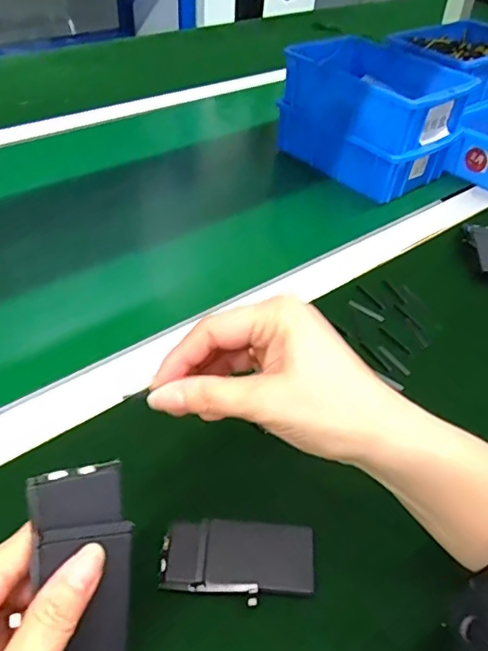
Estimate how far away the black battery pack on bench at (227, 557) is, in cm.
30.3
